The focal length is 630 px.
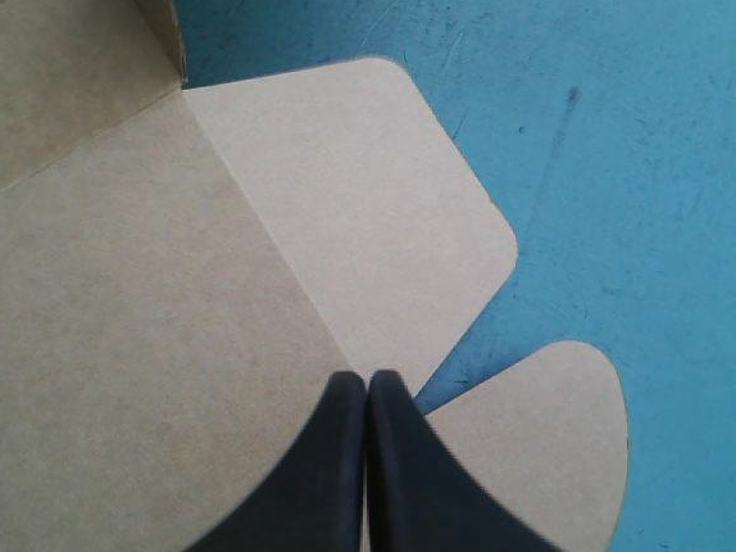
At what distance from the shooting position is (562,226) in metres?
0.33

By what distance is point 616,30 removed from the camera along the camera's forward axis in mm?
367

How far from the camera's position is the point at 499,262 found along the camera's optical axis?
0.32 m

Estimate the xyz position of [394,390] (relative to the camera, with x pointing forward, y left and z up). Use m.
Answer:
(0.110, -0.005, -0.020)

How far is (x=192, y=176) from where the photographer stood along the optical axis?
290mm

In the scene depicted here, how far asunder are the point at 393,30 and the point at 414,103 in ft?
0.16

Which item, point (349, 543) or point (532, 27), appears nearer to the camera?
point (349, 543)

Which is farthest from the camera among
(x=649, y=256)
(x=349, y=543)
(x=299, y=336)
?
(x=649, y=256)

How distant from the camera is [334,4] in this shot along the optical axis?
1.178ft

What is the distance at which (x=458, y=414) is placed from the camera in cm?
29.1

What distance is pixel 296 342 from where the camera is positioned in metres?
0.28

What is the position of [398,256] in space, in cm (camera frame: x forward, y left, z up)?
(30.6, -1.5, 1.0)

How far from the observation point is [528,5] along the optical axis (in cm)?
36.8

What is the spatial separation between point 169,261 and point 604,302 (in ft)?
0.69

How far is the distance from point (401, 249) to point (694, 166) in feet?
0.56

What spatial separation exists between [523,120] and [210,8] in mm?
187

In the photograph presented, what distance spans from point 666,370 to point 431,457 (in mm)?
263

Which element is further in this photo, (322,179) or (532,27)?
(532,27)

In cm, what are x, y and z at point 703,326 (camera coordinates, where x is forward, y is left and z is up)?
(32.1, -16.5, -2.5)

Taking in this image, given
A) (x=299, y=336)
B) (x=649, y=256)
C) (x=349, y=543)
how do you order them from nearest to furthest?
(x=349, y=543)
(x=299, y=336)
(x=649, y=256)

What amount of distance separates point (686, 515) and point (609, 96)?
0.21 metres

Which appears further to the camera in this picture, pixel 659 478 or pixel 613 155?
pixel 613 155

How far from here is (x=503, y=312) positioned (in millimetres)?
315
